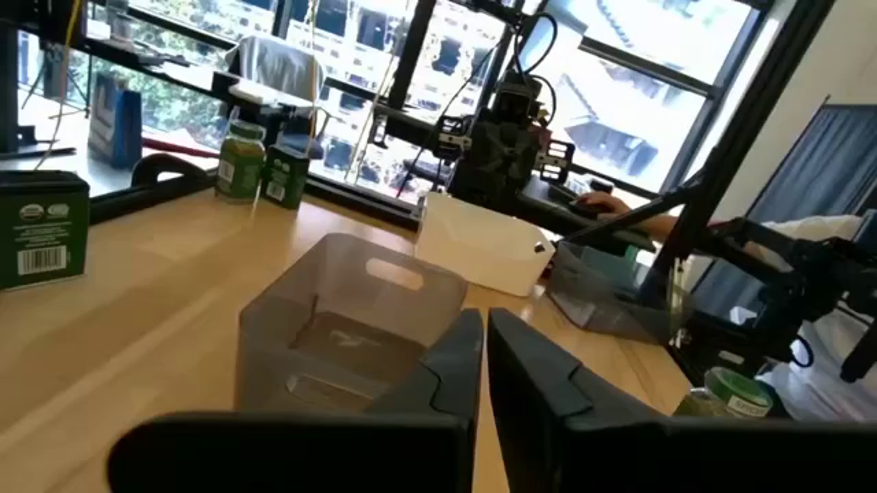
**If the end effector should aim straight at the green lid located at 747,399, what in-plane move is needed?**
Right: 220 mm; down: 163 mm.

**How far ahead along the tool axis is the green lid located at 747,399 from the TCP?**
179 mm.

